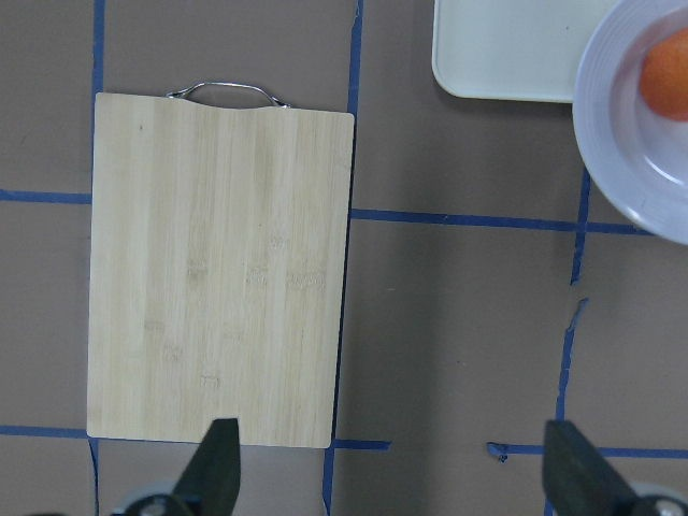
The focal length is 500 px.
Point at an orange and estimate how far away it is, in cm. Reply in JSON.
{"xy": [664, 65], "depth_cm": 42.1}
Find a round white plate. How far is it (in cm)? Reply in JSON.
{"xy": [634, 151], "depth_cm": 44.7}
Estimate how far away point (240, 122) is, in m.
0.476
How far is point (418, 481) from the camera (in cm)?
52.8
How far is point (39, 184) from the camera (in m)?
0.479
